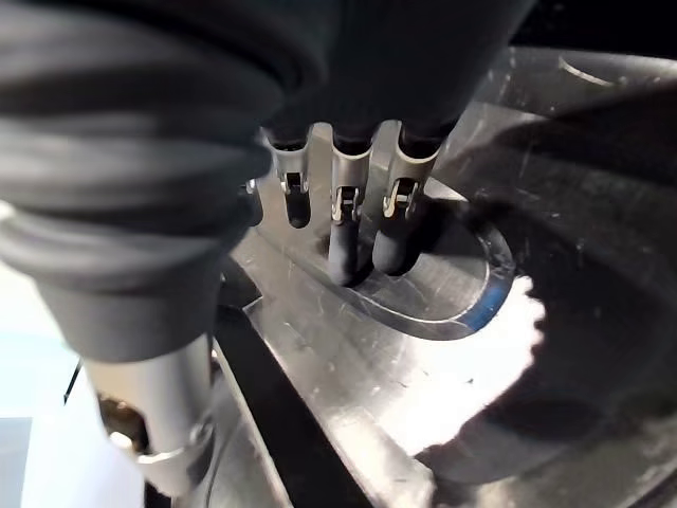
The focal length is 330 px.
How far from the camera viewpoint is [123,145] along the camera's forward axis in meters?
0.04

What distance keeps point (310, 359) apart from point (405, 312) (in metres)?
0.06

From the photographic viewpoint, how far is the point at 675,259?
94 mm

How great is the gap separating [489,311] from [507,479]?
0.177ft

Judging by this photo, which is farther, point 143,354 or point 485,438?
point 485,438

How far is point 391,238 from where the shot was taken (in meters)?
0.14

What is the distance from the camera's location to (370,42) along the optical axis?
60 mm

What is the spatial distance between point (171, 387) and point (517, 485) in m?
0.11

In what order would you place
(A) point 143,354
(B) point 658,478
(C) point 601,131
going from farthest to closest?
(C) point 601,131 → (B) point 658,478 → (A) point 143,354

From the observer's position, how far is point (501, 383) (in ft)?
0.37

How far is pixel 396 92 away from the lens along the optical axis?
0.07 m

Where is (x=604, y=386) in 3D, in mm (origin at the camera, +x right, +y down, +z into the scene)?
(83, 34, 98)

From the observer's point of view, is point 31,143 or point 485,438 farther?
point 485,438

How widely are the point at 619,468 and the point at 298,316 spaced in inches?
5.21

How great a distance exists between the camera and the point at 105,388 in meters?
0.07

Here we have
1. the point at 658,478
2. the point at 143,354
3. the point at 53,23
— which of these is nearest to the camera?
the point at 53,23

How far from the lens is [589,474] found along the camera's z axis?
95mm

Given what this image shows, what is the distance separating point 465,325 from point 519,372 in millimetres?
22

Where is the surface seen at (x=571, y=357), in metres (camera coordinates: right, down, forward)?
(0.077, 0.027, 0.104)

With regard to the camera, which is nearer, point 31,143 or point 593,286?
point 31,143

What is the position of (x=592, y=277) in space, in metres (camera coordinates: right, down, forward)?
(0.085, 0.002, 0.105)

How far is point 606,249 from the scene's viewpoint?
105 mm

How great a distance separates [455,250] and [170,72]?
117 mm
